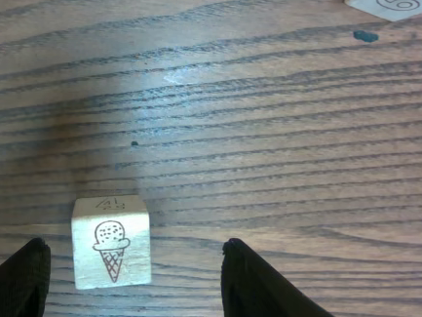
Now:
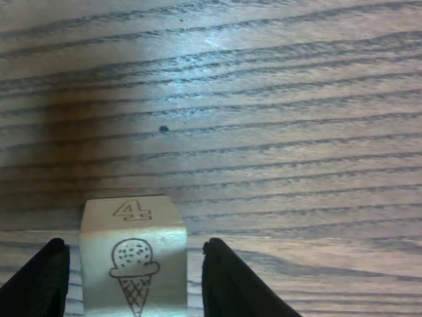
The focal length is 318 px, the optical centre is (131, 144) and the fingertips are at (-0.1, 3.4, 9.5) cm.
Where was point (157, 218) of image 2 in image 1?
[128, 208]
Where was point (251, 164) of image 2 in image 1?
[202, 170]
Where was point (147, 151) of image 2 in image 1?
[122, 161]
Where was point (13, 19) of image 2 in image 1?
[21, 64]
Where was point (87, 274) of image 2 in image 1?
[76, 248]
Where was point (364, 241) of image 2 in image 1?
[293, 229]
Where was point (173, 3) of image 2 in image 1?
[140, 51]
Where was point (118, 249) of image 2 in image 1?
[99, 229]
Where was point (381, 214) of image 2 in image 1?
[304, 207]
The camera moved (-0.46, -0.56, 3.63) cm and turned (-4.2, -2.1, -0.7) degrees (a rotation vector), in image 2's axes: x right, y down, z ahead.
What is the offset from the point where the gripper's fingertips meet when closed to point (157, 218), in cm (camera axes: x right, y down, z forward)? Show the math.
Same point in image 1: (128, 208)
Lens distortion: small
Without the rotation = (128, 208) rotated by (4.2, 2.1, 0.7) degrees = (139, 184)
Disparity in y = 184 - 218 = -34 px
Pixels from centre = 184 - 144 = 40 px
Depth = (focal length · move down - pixels from centre · move ahead) / disparity = (318 · (-0.56) - 40 · 3.63) / (-34) = (-178.08 - 145.2) / (-34) = -323.28 / (-34) = 9.5 cm
Right of the camera = (x - centre x) · depth / focal length = (157 - 131) · 9.5 / 318 = 0.8 cm
Down from the camera = (y - centre y) · depth / focal length = (218 - 144) · 9.5 / 318 = 2.2 cm
Offset = (right, down, depth) - fingertips = (0.8, 2.2, 9.5) - (-0.1, 3.4, 9.5) = (0.9, -1.2, 0.0) cm
Between the fingers? maybe
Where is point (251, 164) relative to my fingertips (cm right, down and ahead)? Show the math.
Same point in image 1: (202, 170)
Lens distortion: small
Without the rotation = (202, 170) rotated by (4.2, 2.1, 0.7) degrees = (214, 148)
Disparity in x = 214 - 251 = -37 px
Pixels from centre = 214 - 131 = 83 px
Depth = (focal length · move right - pixels from centre · move ahead) / disparity = (318 · (-0.46) - 83 · 3.63) / (-37) = (-146.28 - 301.29) / (-37) = -447.57 / (-37) = 12.1 cm
Right of the camera = (x - centre x) · depth / focal length = (251 - 131) · 12.1 / 318 = 4.6 cm
Down from the camera = (y - centre y) · depth / focal length = (164 - 144) · 12.1 / 318 = 0.8 cm
Offset = (right, down, depth) - fingertips = (4.6, 0.8, 12.1) - (-0.1, 3.4, 9.5) = (4.7, -2.6, 2.6) cm
Between the fingers? no
